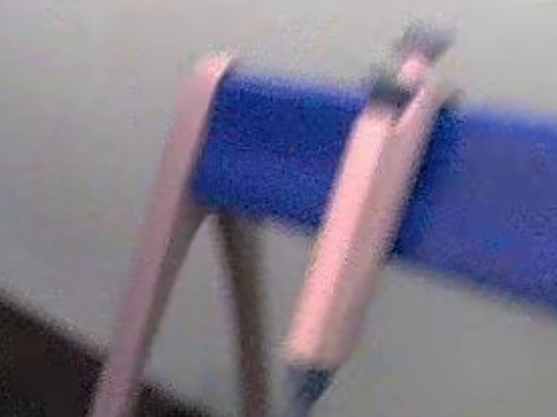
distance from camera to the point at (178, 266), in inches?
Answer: 16.5 in, roughly.
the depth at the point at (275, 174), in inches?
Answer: Its depth is about 15.0 in.
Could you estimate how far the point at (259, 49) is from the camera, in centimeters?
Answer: Its depth is about 53.3 cm.
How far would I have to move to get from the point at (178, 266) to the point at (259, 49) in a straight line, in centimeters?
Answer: My estimate is 18.1 cm.
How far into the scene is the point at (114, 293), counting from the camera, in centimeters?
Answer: I'd say 66.5 cm.
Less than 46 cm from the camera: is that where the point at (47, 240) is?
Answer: no
